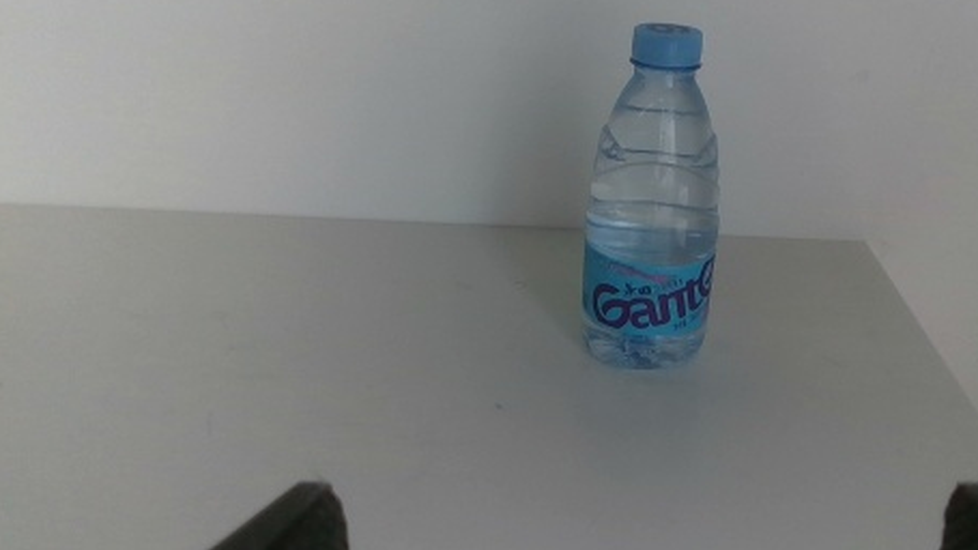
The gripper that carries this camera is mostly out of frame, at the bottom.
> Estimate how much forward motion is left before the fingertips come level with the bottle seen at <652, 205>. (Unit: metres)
Still 0.356 m.
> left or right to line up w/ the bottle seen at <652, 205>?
Right, judging by the image.
